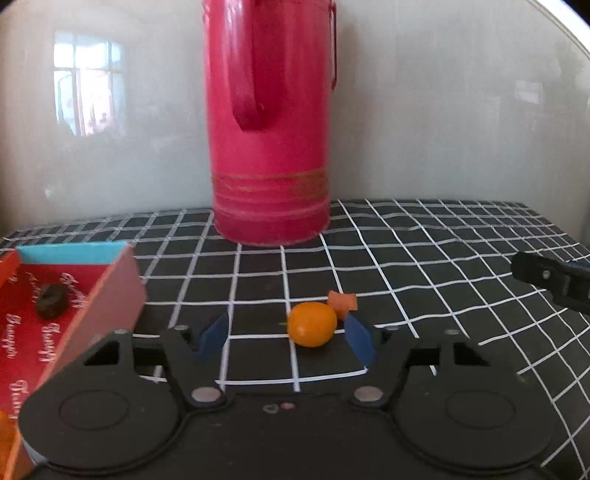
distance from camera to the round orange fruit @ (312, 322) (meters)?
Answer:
0.169 m.
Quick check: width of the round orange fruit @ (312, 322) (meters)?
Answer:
0.032 m.
